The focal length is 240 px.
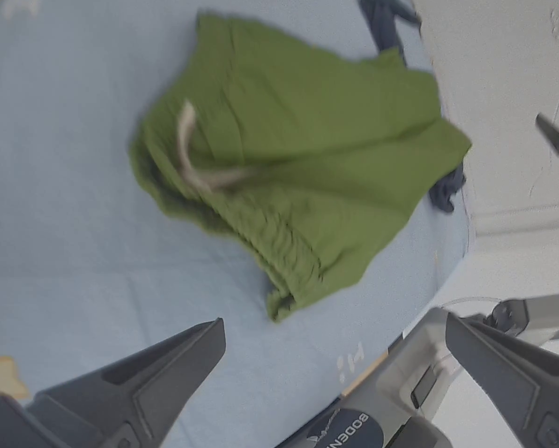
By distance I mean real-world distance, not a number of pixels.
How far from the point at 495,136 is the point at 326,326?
2.885 ft

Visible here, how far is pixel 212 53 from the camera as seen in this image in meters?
0.161

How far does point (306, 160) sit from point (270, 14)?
7.52 inches

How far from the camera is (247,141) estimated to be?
0.186m

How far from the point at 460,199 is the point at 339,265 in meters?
0.776

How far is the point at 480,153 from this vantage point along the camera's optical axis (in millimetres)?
648

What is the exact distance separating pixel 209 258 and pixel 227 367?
0.082m

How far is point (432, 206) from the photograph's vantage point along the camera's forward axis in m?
0.483

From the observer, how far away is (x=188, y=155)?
0.156 meters

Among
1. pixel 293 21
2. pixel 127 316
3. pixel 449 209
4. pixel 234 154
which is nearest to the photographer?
pixel 127 316

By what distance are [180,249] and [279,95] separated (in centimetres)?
15.0

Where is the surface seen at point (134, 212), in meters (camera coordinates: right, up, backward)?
(-0.092, 0.006, -0.148)

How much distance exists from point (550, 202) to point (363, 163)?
82.0 centimetres

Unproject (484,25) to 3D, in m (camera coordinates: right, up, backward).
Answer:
(0.738, 0.758, -0.522)

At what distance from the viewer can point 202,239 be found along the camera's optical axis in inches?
6.85

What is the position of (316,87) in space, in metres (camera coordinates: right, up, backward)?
(0.032, 0.133, -0.216)

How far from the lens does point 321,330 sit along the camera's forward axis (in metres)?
0.233

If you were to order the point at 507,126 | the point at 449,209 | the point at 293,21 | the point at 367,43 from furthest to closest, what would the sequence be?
the point at 507,126
the point at 449,209
the point at 367,43
the point at 293,21

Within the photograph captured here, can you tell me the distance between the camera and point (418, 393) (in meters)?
0.287

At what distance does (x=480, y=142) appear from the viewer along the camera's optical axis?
0.642m

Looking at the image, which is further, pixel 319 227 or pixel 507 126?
pixel 507 126

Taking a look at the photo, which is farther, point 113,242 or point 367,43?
point 367,43

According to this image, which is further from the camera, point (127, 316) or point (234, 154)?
point (234, 154)
